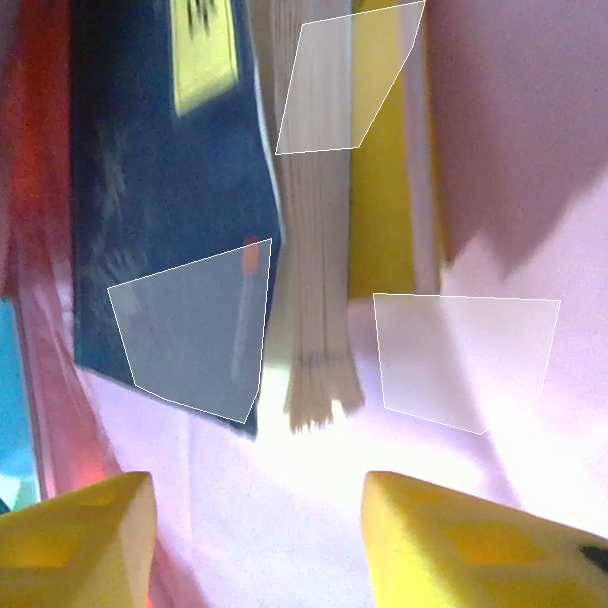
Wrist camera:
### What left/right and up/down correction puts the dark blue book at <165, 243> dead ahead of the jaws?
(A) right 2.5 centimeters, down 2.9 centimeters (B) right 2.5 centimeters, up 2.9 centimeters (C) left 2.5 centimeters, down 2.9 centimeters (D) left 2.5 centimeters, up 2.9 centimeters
(D) left 2.5 centimeters, up 2.9 centimeters

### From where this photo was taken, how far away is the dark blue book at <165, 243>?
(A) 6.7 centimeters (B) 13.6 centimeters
(B) 13.6 centimeters

